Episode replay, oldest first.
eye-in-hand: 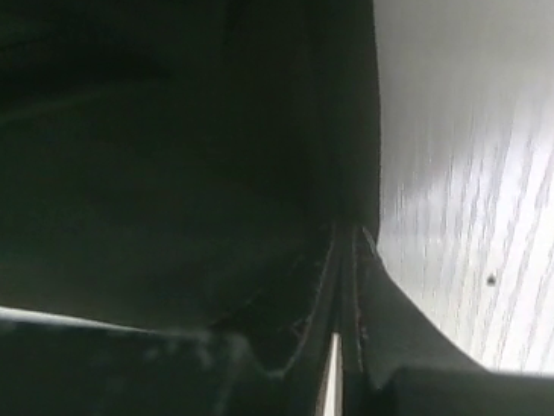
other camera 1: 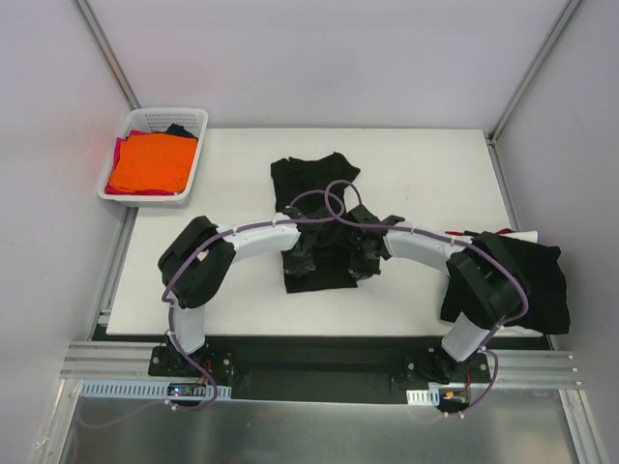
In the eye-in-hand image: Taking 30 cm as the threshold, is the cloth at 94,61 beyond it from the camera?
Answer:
no
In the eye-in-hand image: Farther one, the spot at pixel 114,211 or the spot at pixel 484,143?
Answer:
the spot at pixel 114,211
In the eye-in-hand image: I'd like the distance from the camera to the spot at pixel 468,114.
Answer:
12.6 cm
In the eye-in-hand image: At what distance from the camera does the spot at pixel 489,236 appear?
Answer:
14.6 cm
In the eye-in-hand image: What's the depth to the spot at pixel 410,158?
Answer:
13.9 cm
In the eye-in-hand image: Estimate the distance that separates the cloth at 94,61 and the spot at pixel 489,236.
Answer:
11.5 cm
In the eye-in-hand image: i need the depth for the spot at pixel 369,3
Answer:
12.7 cm
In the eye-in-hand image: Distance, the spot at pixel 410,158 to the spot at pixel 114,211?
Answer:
10.2 cm
